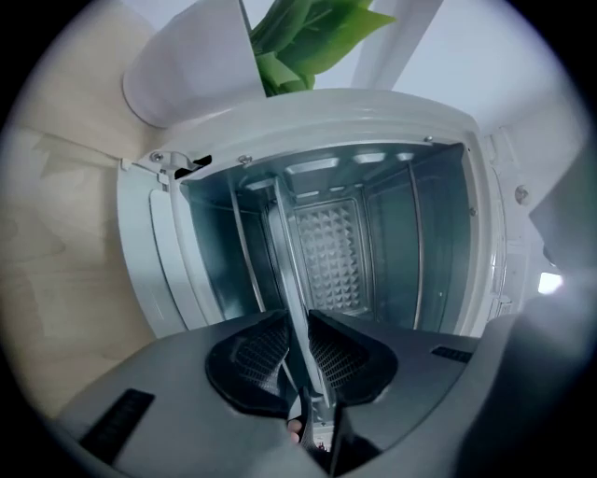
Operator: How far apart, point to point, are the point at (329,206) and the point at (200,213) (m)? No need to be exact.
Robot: roughly 0.26m
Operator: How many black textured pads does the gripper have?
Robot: Two pads.
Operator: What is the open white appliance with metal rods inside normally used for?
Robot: It is normally used for toasting, baking or heating food.
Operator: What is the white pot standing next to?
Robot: The white pot is next to the white oven.
